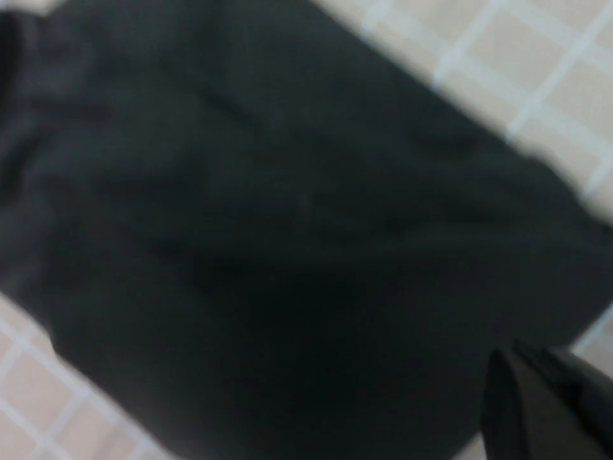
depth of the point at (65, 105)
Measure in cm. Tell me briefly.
Around 34 centimetres.

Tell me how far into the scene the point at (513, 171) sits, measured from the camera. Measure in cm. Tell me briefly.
It's 30 centimetres away.

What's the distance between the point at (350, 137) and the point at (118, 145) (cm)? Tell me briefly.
roughly 13 centimetres

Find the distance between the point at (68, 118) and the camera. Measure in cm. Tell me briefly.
The depth is 34 centimetres.

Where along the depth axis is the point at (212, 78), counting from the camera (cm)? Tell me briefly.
Close to 34 centimetres.

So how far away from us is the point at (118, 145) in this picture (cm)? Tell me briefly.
34 centimetres.

